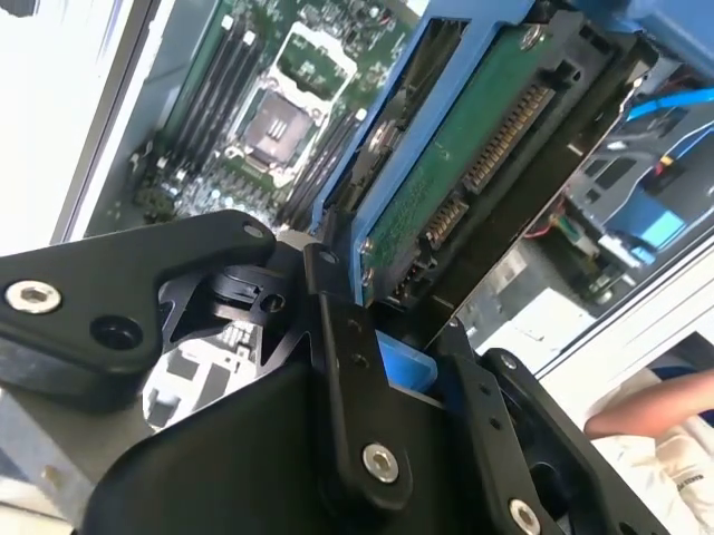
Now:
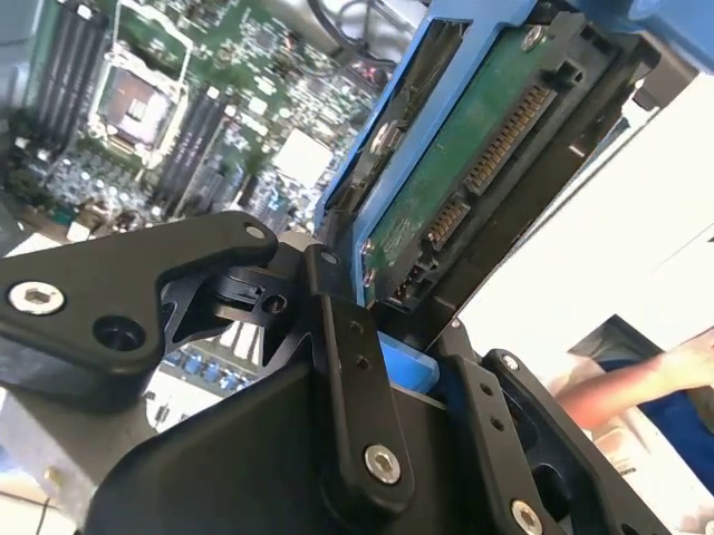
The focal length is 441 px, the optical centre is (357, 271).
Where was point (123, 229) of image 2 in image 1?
hidden
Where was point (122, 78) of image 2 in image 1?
[268, 100]
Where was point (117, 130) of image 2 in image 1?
[254, 150]
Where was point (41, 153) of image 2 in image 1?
[180, 172]
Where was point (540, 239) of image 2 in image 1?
hidden
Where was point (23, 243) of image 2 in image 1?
hidden
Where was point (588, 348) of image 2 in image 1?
hidden
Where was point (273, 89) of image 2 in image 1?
hidden
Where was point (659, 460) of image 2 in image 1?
out of view
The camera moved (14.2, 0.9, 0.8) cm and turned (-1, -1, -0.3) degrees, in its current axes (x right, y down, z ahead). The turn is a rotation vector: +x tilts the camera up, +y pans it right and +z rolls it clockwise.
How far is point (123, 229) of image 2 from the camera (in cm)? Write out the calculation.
Same point in image 1: hidden, so can't triangulate
Depth by eye ≈ 48.6 cm
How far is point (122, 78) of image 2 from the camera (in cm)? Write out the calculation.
Same point in image 1: (268, 100)
Lens distortion: small
Corrected for the turn = (268, 100) rotated by (1, 1, 0.3) degrees = (276, 91)
Parallax in x = 276 − 122 = 154 px
Pixels from centre = 276 − 357 = -81 px
Depth = (focal length × move right − pixels from centre × move ahead) / parallax = (441 × 14.2 − (-81) × 0.8) / 154 = (6262.2 − (-64.8)) / 154 = 6327 / 154 = 41.1 cm
